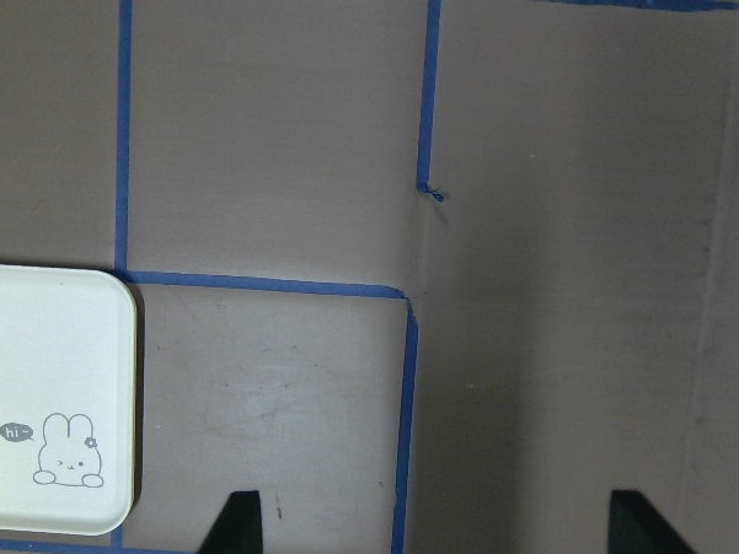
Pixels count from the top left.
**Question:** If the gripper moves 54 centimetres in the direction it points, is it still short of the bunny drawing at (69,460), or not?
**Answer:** No.

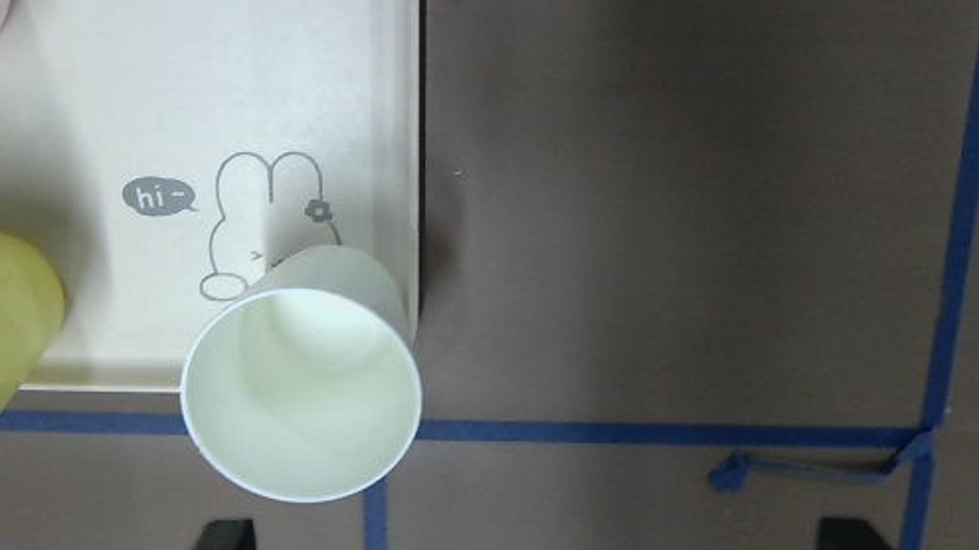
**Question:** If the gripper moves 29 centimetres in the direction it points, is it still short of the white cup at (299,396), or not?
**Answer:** No.

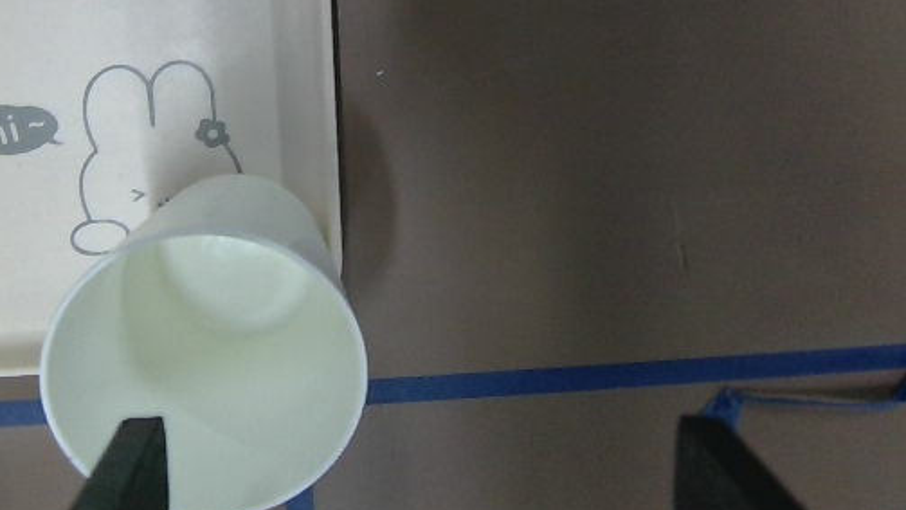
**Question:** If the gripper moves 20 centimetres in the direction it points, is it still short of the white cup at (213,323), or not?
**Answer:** No.

